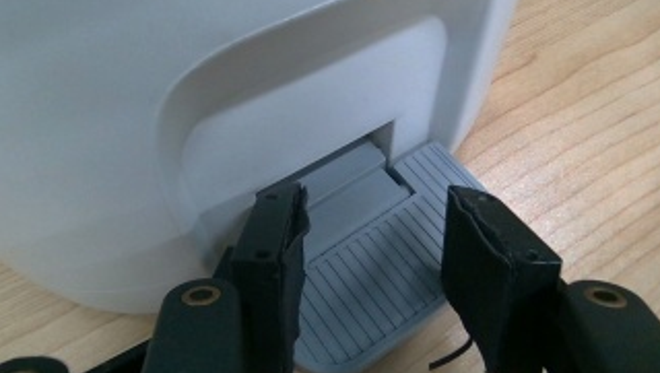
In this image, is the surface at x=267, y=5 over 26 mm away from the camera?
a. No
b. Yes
b.
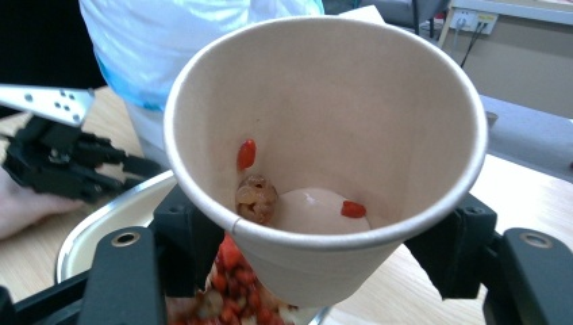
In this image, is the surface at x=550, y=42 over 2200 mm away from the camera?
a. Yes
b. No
b.
